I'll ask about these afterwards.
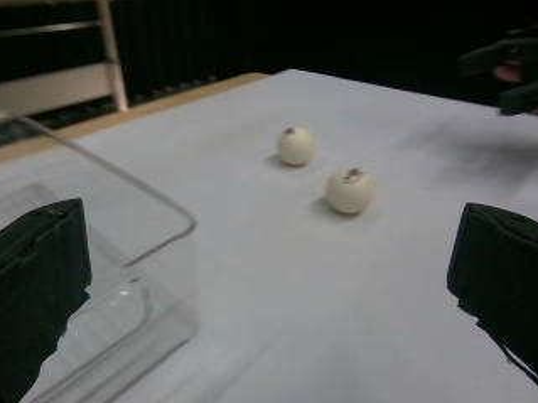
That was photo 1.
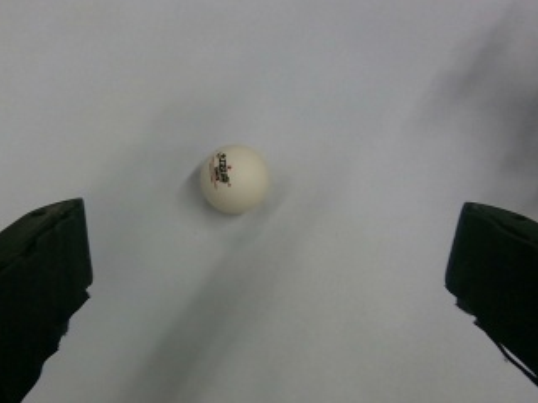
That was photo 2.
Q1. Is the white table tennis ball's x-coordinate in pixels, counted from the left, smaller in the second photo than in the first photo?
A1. yes

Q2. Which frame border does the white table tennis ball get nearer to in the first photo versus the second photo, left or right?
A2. right

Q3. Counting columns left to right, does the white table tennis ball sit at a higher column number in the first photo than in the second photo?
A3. yes

